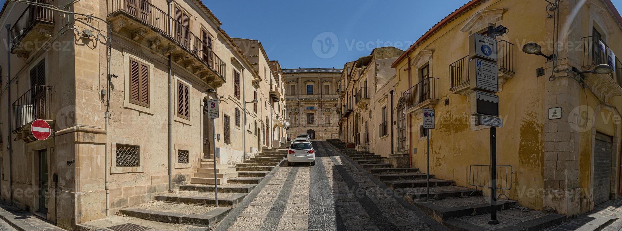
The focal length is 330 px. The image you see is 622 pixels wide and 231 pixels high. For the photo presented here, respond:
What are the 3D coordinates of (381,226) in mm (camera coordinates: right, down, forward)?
(1400, 2205, 6469)

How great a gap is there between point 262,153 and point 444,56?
14665mm

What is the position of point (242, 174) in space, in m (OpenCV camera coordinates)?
(-2.76, 2.39, 13.31)

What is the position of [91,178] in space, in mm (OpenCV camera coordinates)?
(-5081, 1463, 7607)

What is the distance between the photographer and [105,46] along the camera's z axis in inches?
329

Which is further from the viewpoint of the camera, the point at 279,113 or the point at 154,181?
the point at 279,113

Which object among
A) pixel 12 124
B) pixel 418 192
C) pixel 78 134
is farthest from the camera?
pixel 12 124

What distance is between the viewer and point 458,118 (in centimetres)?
1024

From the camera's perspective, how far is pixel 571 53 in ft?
24.0

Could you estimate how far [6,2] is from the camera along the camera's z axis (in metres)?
11.6

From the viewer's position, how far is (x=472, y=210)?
22.7 ft

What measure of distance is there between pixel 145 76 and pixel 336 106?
4685 cm

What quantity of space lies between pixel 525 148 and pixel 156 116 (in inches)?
396

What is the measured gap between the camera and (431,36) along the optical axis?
12.2 m

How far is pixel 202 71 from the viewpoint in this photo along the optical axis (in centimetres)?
1254

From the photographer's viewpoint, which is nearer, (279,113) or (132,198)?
(132,198)

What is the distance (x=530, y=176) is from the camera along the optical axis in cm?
771

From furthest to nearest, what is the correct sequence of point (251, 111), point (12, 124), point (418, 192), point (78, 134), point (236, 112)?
1. point (251, 111)
2. point (236, 112)
3. point (12, 124)
4. point (418, 192)
5. point (78, 134)

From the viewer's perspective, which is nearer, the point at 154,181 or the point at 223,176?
the point at 154,181

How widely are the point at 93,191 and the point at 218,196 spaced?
9.45 feet

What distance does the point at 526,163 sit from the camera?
25.6 ft

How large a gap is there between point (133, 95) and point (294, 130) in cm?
4651

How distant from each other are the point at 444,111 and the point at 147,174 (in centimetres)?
954
